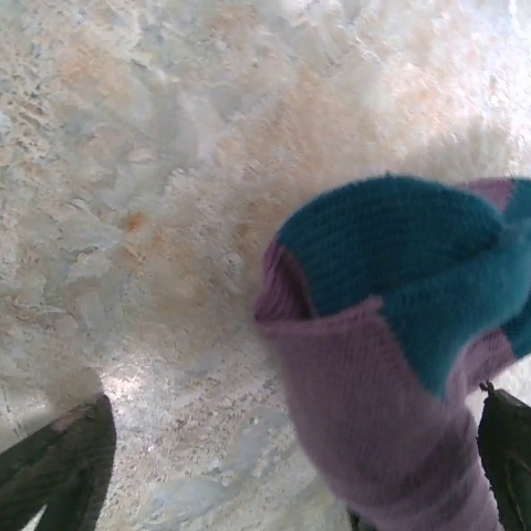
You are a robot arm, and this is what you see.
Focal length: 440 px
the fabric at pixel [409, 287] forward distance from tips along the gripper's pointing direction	1.0 centimetres
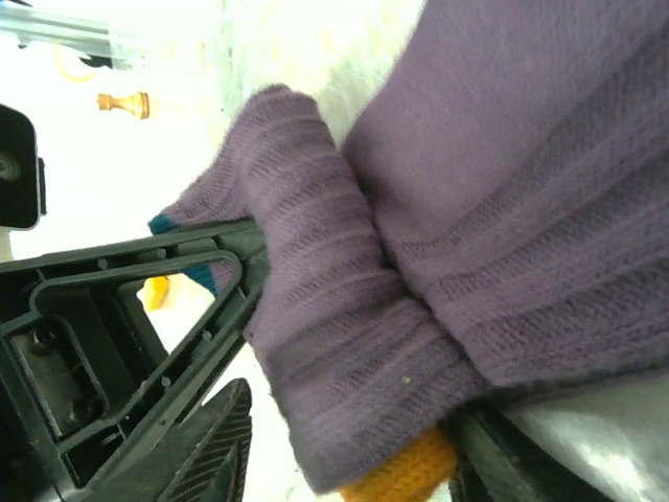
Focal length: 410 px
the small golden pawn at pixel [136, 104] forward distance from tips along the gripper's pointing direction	37.0 centimetres
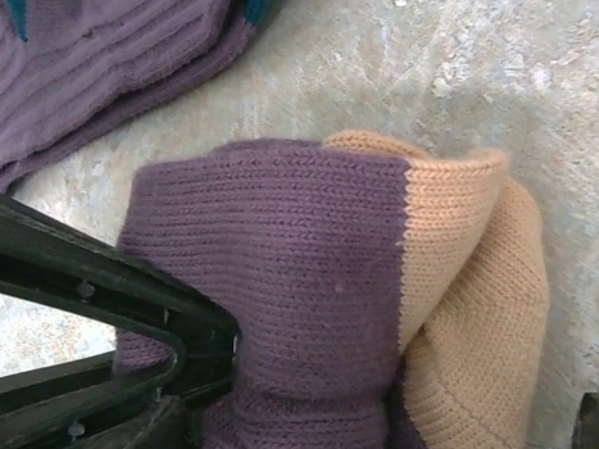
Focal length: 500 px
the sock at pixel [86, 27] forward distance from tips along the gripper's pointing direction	13.7 centimetres
